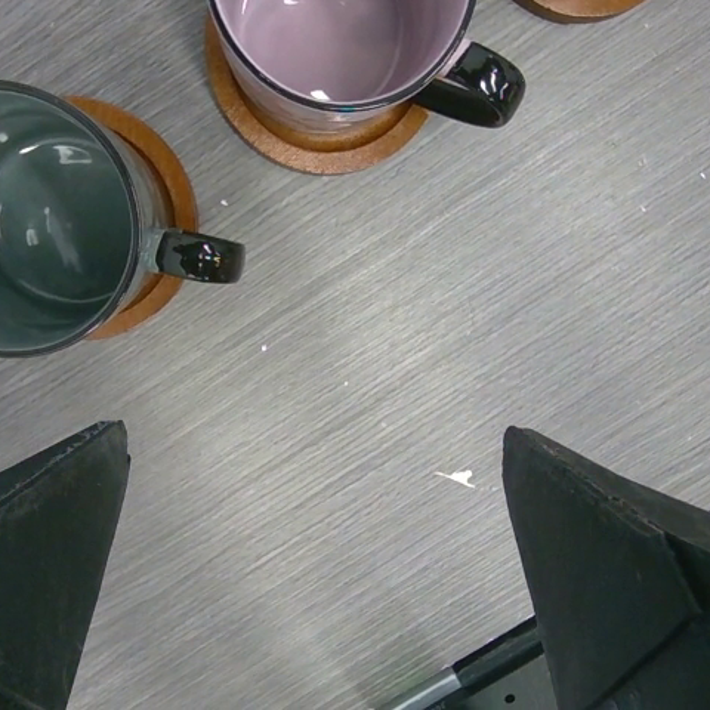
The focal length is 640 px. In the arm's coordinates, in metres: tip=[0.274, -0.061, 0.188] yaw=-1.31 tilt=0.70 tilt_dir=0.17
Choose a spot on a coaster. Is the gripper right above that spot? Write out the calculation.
Coaster: at (179, 187)
Going straight down, the gripper lands at: (292, 335)
Offset right in the picture ≈ -0.052 m
Offset up in the picture ≈ 0.071 m
Picture right, in the arm's axes = (cos(yaw), sin(yaw)) = (cos(-1.31), sin(-1.31)) = (0.258, -0.966)
Picture up, in the arm's axes = (-sin(yaw), cos(yaw)) = (0.966, 0.258)
Move = offset right × picture right + offset up × picture up = -0.052 × (0.258, -0.966) + 0.071 × (0.966, 0.258) = (0.055, 0.069) m
Goal = tip + move = (0.274, -0.061) + (0.055, 0.069) = (0.329, 0.008) m
Length of the move = √(0.055² + 0.069²) = 0.088 m
Lined up (within 0.02 m)? 0.088 ≥ 0.02, so no
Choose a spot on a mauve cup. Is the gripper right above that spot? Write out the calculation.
Mauve cup: at (340, 37)
Going straight down, the gripper lands at: (292, 335)
Offset right in the picture ≈ 0.022 m
Offset up in the picture ≈ 0.135 m
Picture right, in the arm's axes = (cos(yaw), sin(yaw)) = (cos(-1.31), sin(-1.31)) = (0.258, -0.966)
Picture up, in the arm's axes = (-sin(yaw), cos(yaw)) = (0.966, 0.258)
Move = offset right × picture right + offset up × picture up = 0.022 × (0.258, -0.966) + 0.135 × (0.966, 0.258) = (0.136, 0.014) m
Goal = tip + move = (0.274, -0.061) + (0.136, 0.014) = (0.410, -0.047) m
Length of the move = √(0.136² + 0.014²) = 0.137 m
Lined up (within 0.02 m)? 0.137 ≥ 0.02, so no
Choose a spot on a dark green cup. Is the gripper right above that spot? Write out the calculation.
Dark green cup: at (0, 215)
Going straight down, the gripper lands at: (292, 335)
Offset right in the picture ≈ -0.130 m
Offset up in the picture ≈ 0.057 m
Picture right, in the arm's axes = (cos(yaw), sin(yaw)) = (cos(-1.31), sin(-1.31)) = (0.258, -0.966)
Picture up, in the arm's axes = (-sin(yaw), cos(yaw)) = (0.966, 0.258)
Move = offset right × picture right + offset up × picture up = -0.130 × (0.258, -0.966) + 0.057 × (0.966, 0.258) = (0.022, 0.140) m
Goal = tip + move = (0.274, -0.061) + (0.022, 0.140) = (0.296, 0.079) m
Length of the move = √(0.022² + 0.140²) = 0.142 m
Lined up (within 0.02 m)? 0.142 ≥ 0.02, so no
